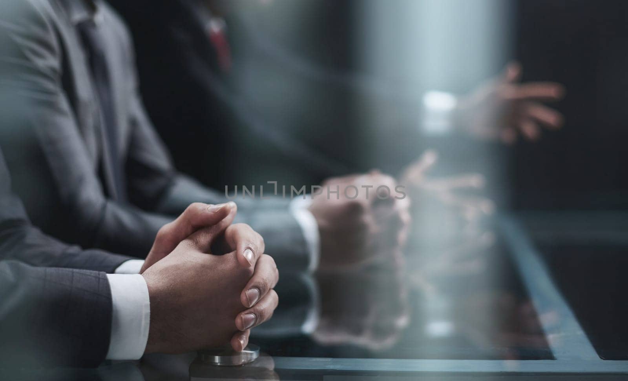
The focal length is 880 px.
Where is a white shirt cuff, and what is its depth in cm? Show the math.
Pixel: (128, 316)
Edges: (128, 358), (129, 260)
Span in the image = √((129 - 128)² + (358 - 260)²) = 98 px
Actual span ≈ 9.1 cm
Distance = focal length × actual span / span in the image = 880 × 9.1 / 98 = 81.7 cm
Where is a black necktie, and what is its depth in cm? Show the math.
Pixel: (106, 107)
Edges: (90, 20), (120, 200)
Span in the image = √((120 - 90)² + (200 - 20)²) = 182 px
Actual span ≈ 23.9 cm
Distance = focal length × actual span / span in the image = 880 × 23.9 / 182 = 115.6 cm
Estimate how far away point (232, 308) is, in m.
0.833
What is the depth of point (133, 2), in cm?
141.3
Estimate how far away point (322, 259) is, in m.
1.215
